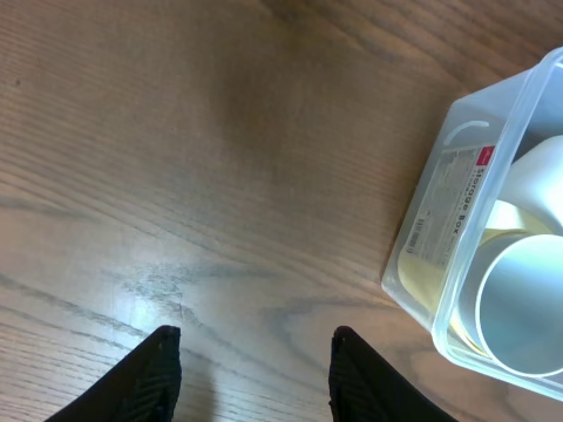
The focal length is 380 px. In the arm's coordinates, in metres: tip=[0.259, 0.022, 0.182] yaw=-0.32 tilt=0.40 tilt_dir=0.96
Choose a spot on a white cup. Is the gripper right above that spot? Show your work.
White cup: pixel (531, 304)
Where the gripper would land: (215, 238)
Offset right in the image ≈ 0.178 m
Offset up in the image ≈ -0.025 m
Image right, in the arm's axes = (cos(yaw), sin(yaw)) = (cos(-0.32), sin(-0.32)) = (0.949, -0.315)
Image up, in the arm's axes = (-sin(yaw), cos(yaw)) = (0.315, 0.949)
Move = offset right × image right + offset up × image up = 0.178 × (0.949, -0.315) + (-0.025) × (0.315, 0.949) = (0.161, -0.080) m
Goal = tip + move = (0.259, 0.022) + (0.161, -0.080) = (0.420, -0.058) m
Length of the move = √(0.161² + (-0.080)²) = 0.180 m
Lined up (within 0.02 m)? 0.180 ≥ 0.02, so no
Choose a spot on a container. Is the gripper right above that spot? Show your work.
Container: pixel (557, 100)
Where the gripper would land: (215, 238)
Offset right in the image ≈ 0.206 m
Offset up in the image ≈ 0.096 m
Image right, in the arm's axes = (cos(yaw), sin(yaw)) = (cos(-0.32), sin(-0.32)) = (0.949, -0.315)
Image up, in the arm's axes = (-sin(yaw), cos(yaw)) = (0.315, 0.949)
Move = offset right × image right + offset up × image up = 0.206 × (0.949, -0.315) + 0.096 × (0.315, 0.949) = (0.226, 0.026) m
Goal = tip + move = (0.259, 0.022) + (0.226, 0.026) = (0.485, 0.048) m
Length of the move = √(0.226² + 0.026²) = 0.227 m
Lined up (within 0.02 m)? 0.227 ≥ 0.02, so no
